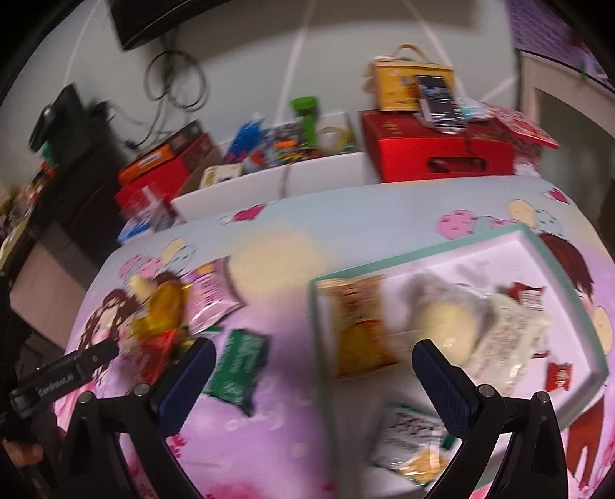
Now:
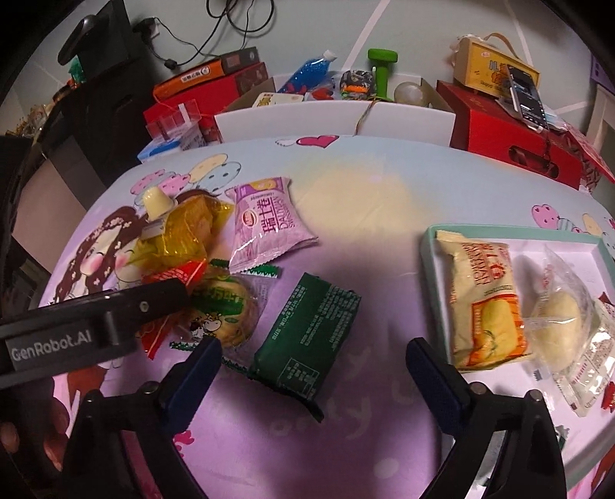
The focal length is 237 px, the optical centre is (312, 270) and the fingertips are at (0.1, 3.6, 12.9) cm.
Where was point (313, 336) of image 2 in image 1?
[236, 366]
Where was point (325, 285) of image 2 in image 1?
[243, 335]
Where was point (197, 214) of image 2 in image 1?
[168, 297]
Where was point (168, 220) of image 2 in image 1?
[150, 304]
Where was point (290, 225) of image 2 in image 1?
[221, 298]
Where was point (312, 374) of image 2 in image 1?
[240, 389]
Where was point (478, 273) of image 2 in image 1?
[343, 308]
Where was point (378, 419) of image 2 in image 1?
[290, 416]
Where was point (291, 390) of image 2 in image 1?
[228, 399]
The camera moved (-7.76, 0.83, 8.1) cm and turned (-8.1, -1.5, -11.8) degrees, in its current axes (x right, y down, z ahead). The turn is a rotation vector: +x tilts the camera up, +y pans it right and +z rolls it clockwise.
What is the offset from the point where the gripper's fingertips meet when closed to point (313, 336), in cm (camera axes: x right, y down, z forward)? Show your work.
In image 1: (236, 366)
Lens distortion: too large to triangulate
Depth ≈ 13.0 cm
Right of the camera = (x - centre x) · depth / focal length = (313 - 312) · 13.0 / 237 = 0.1 cm
Down from the camera = (y - centre y) · depth / focal length = (336 - 270) · 13.0 / 237 = 3.6 cm
Offset = (right, down, depth) - fingertips = (0.1, 3.6, 13.0) - (0.1, 3.6, 12.9) = (0.0, 0.0, 0.1) cm
Between the fingers? yes
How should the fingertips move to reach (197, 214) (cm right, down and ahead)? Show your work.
In image 1: (168, 297)
Lens distortion: too large to triangulate
Depth ≈ 17.7 cm
Right of the camera ≈ -9.5 cm
Down from the camera ≈ -4.7 cm
Offset = (right, down, depth) - fingertips = (-9.5, -4.7, 17.7) - (0.1, 3.6, 12.9) = (-9.6, -8.3, 4.8) cm
Between the fingers? no
